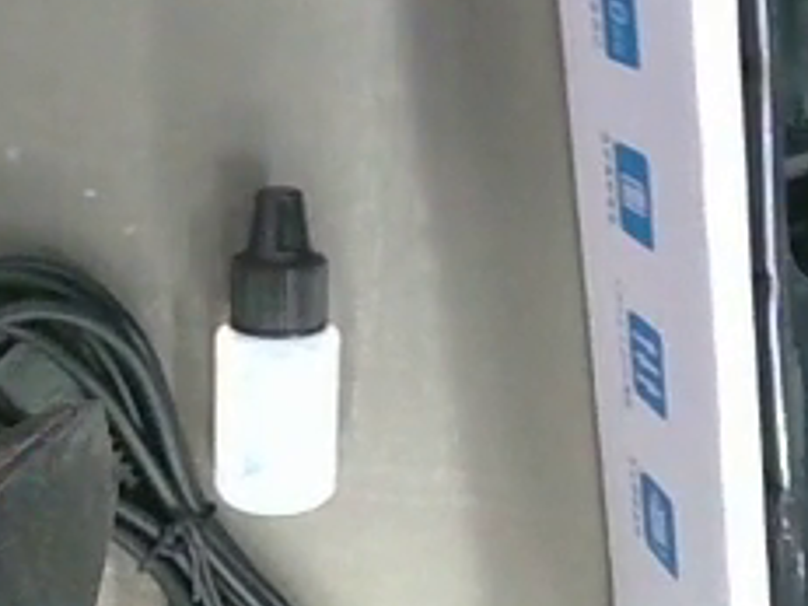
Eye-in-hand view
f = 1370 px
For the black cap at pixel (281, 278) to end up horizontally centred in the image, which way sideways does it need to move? right
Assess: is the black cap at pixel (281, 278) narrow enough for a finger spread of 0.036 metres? yep
